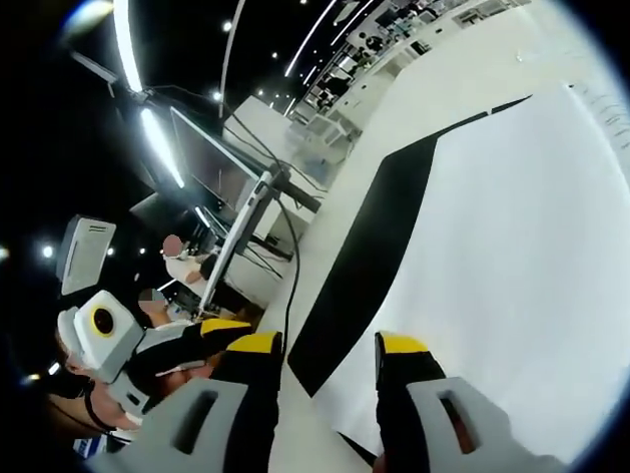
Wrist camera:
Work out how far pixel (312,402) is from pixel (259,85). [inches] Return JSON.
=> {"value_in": 204.7}
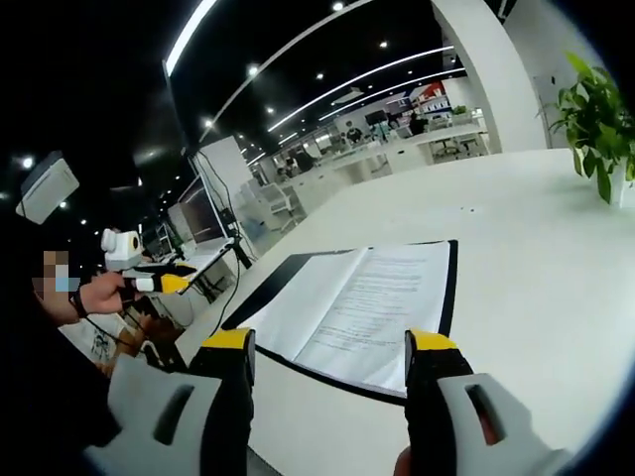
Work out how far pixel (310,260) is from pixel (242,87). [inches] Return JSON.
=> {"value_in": 139.9}
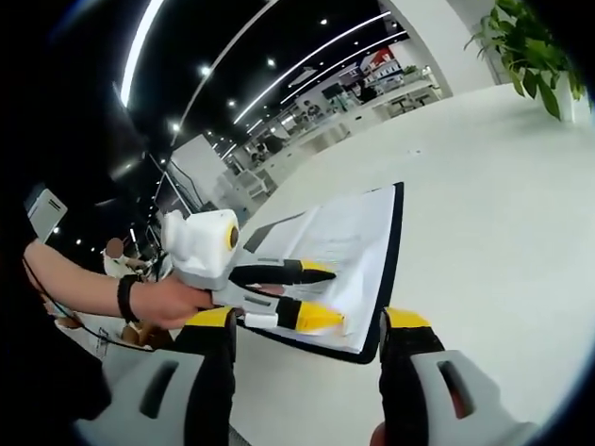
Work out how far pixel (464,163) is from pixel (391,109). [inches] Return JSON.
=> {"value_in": 172.4}
